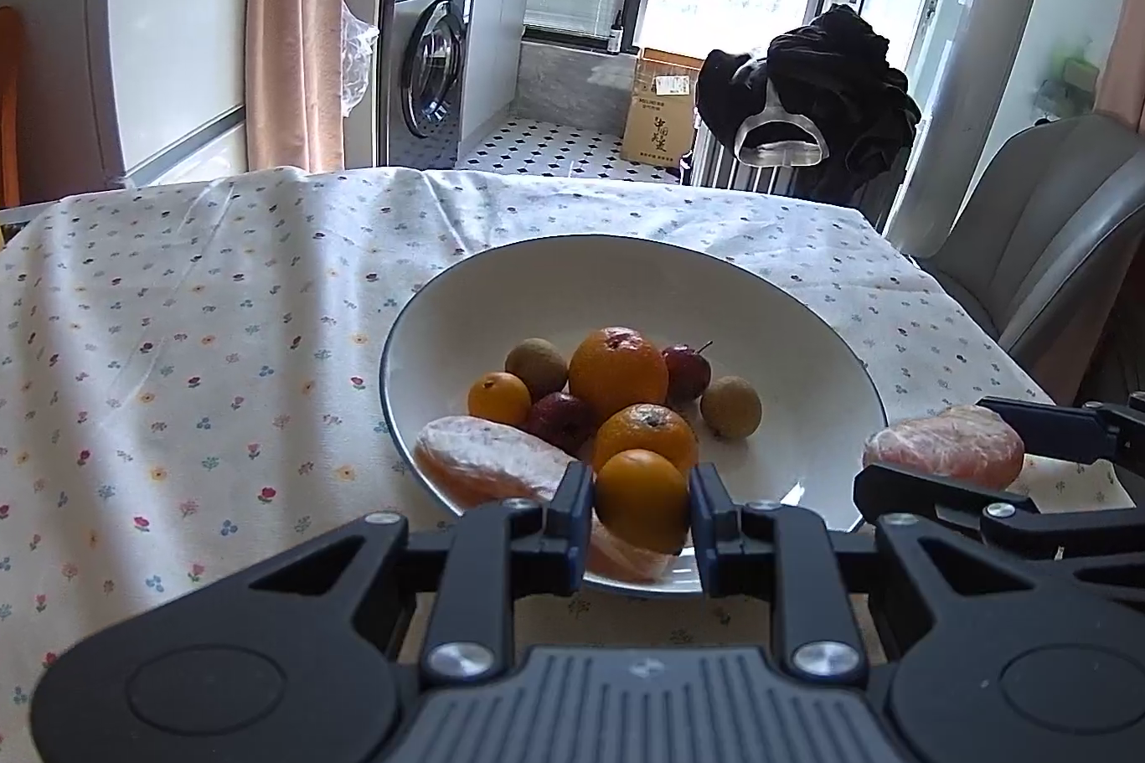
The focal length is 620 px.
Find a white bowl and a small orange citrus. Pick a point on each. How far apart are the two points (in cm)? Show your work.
White bowl: at (559, 286), depth ≈ 30.4 cm
Small orange citrus: at (643, 426), depth ≈ 22.0 cm
Offset in the image plane ≈ 6.9 cm
Depth offset = 30.4 − 22.0 = 8.4 cm
Total distance = √(offset in the image plane² + depth offset²) = √(6.9² + 8.4²) = 10.9 cm
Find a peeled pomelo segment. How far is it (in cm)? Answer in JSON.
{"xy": [965, 441], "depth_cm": 17.1}
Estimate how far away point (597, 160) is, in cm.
243.1
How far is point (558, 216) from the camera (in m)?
0.422
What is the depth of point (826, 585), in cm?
7.5
